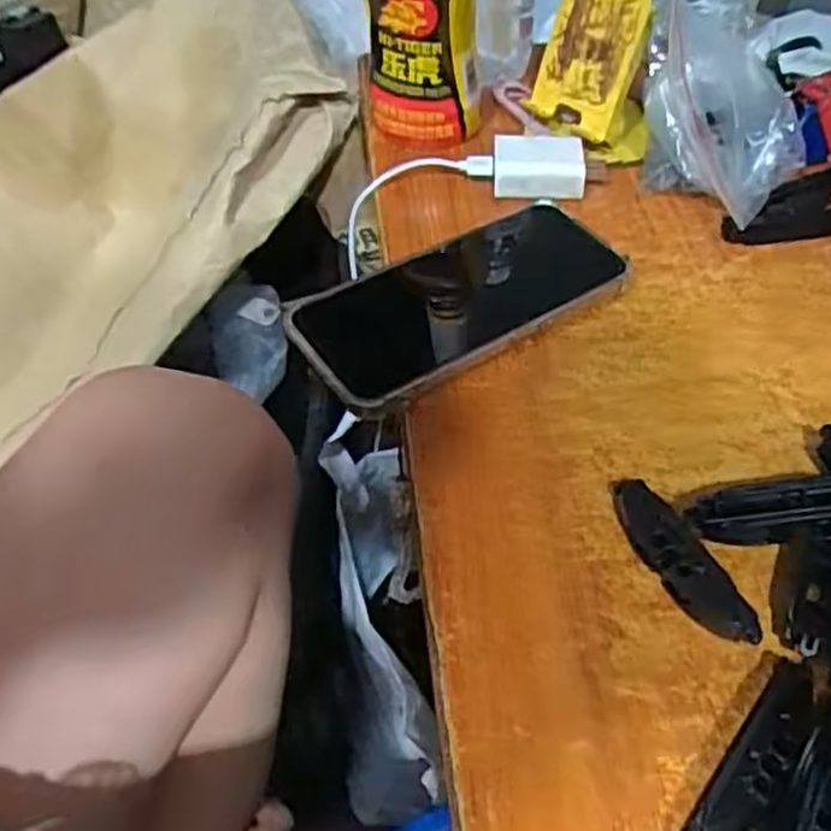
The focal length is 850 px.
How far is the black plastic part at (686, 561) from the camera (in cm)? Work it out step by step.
Endpoints: (619, 479), (752, 644)
Real size ≈ 8.3 cm
Size in the image = sqrt((752 - 619)^2 + (644 - 479)^2) = 212 px
Depth = focal length * real size / size in the image = 850 * 8.3 / 212 = 33.3 cm
